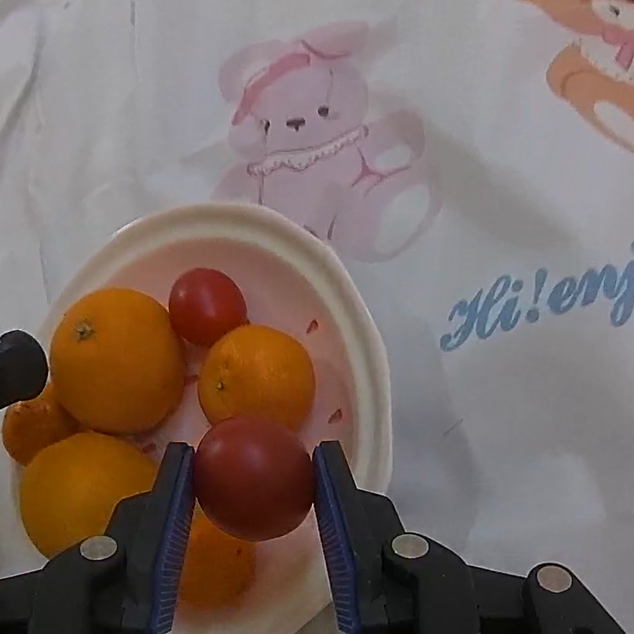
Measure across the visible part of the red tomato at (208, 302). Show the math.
Physical span ≈ 3.1 cm
Edge pixels: (173, 325), (236, 285)
Apparent span = √((236 − 173)² + (325 − 285)²) = 75 px
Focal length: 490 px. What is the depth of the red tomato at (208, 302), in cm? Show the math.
Depth = focal length × physical span / apparent span = 490 × 3.1 / 75 = 20.3 cm
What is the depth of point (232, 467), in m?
0.108
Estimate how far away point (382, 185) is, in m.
0.182
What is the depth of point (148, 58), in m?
0.258
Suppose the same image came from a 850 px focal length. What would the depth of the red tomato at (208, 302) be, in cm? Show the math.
Depth = focal length × physical span / apparent span = 850 × 3.1 / 75 = 35.1 cm
